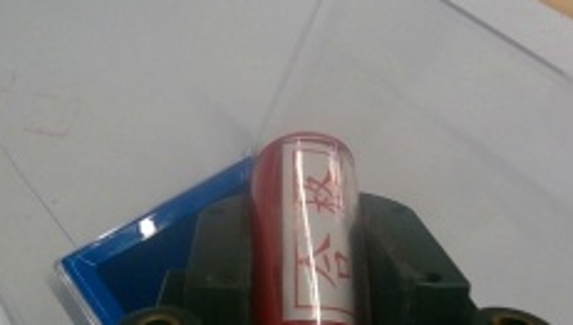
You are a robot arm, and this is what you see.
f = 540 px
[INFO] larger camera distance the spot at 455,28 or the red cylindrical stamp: The spot at 455,28
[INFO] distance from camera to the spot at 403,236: 3 inches
